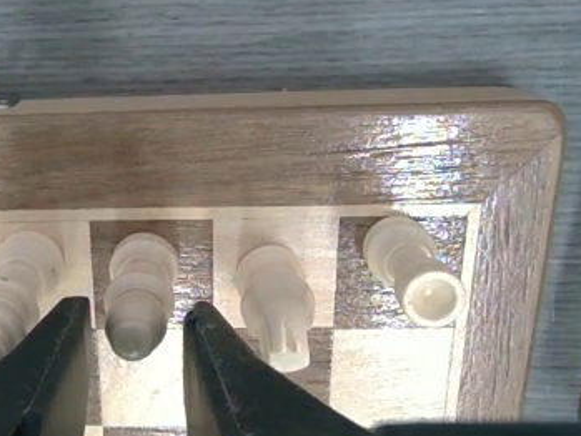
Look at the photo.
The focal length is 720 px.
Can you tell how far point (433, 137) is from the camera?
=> I'd say 0.178 metres.
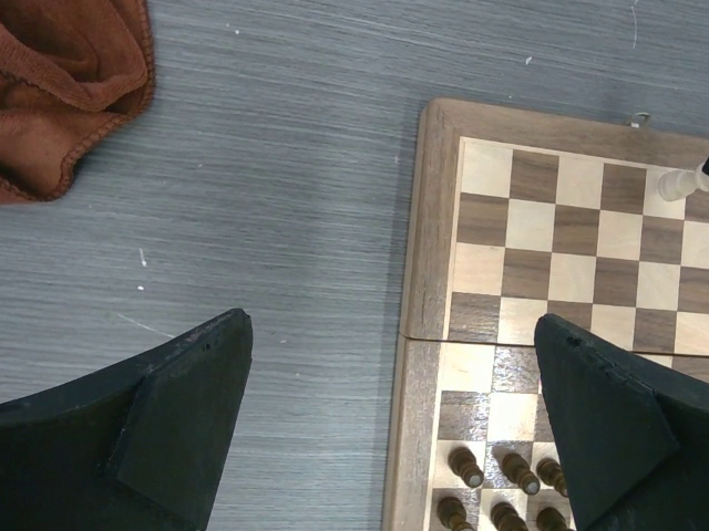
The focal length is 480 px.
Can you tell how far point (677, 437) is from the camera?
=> I'd say 0.068 metres.
